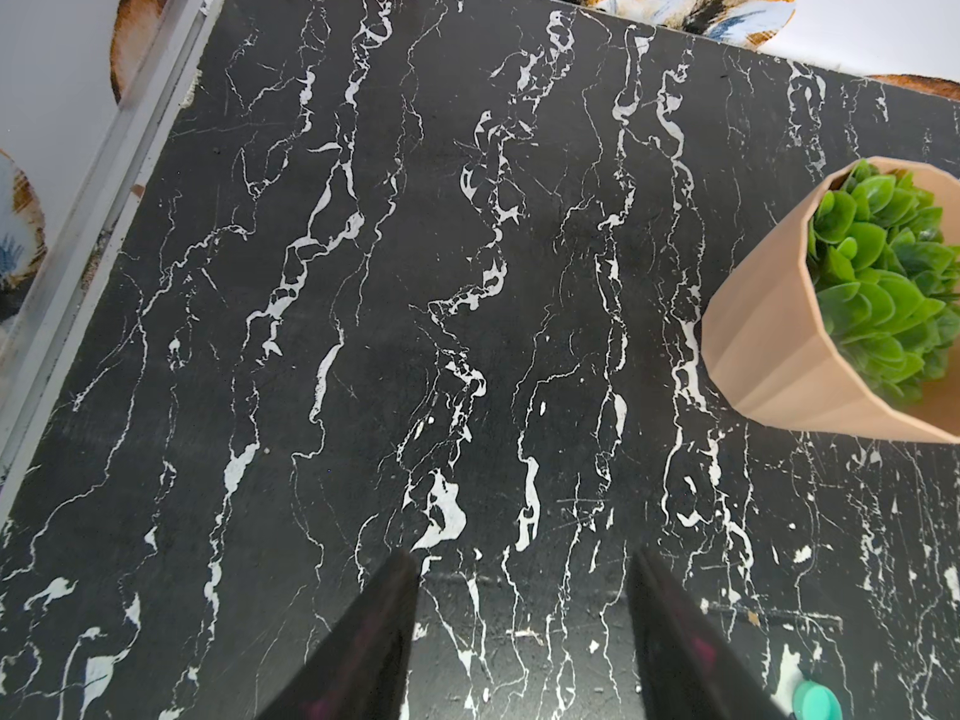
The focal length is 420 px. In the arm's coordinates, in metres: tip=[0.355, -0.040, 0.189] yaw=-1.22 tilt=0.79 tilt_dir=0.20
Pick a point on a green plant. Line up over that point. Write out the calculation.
Green plant: pixel (887, 272)
Spot straight below the gripper: (483, 513)
Error right in the image ~ 0.171 m
Error up in the image ~ 0.103 m
Image right, in the arm's axes = (cos(yaw), sin(yaw)) = (cos(-1.22), sin(-1.22)) = (0.344, -0.939)
Image up, in the arm's axes = (-sin(yaw), cos(yaw)) = (0.939, 0.344)
Move = error right * image right + error up * image up = 0.171 * (0.344, -0.939) + 0.103 * (0.939, 0.344) = (0.156, -0.125) m
Target = tip + move = (0.355, -0.040) + (0.156, -0.125) = (0.511, -0.165) m
Distance to move = sqrt(0.156**2 + (-0.125)**2) = 0.200 m
Lined up before the move (within 0.02 m)? 0.200 >= 0.02, so no
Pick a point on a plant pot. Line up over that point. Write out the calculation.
Plant pot: pixel (781, 374)
Spot straight below the gripper: (483, 513)
Error right in the image ~ 0.146 m
Error up in the image ~ 0.067 m
Image right, in the arm's axes = (cos(yaw), sin(yaw)) = (cos(-1.22), sin(-1.22)) = (0.344, -0.939)
Image up, in the arm's axes = (-sin(yaw), cos(yaw)) = (0.939, 0.344)
Move = error right * image right + error up * image up = 0.146 * (0.344, -0.939) + 0.067 * (0.939, 0.344) = (0.113, -0.114) m
Target = tip + move = (0.355, -0.040) + (0.113, -0.114) = (0.468, -0.154) m
Distance to move = sqrt(0.113**2 + (-0.114)**2) = 0.161 m
Lined up before the move (within 0.02 m)? 0.161 >= 0.02, so no
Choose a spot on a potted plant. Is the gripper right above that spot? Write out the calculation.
Potted plant: pixel (954, 387)
Spot straight below the gripper: (483, 513)
Error right in the image ~ 0.237 m
Error up in the image ~ 0.061 m
Image right, in the arm's axes = (cos(yaw), sin(yaw)) = (cos(-1.22), sin(-1.22)) = (0.344, -0.939)
Image up, in the arm's axes = (-sin(yaw), cos(yaw)) = (0.939, 0.344)
Move = error right * image right + error up * image up = 0.237 * (0.344, -0.939) + 0.061 * (0.939, 0.344) = (0.139, -0.202) m
Target = tip + move = (0.355, -0.040) + (0.139, -0.202) = (0.494, -0.242) m
Distance to move = sqrt(0.139**2 + (-0.202)**2) = 0.245 m
Lined up (within 0.02 m)? 0.245 >= 0.02, so no
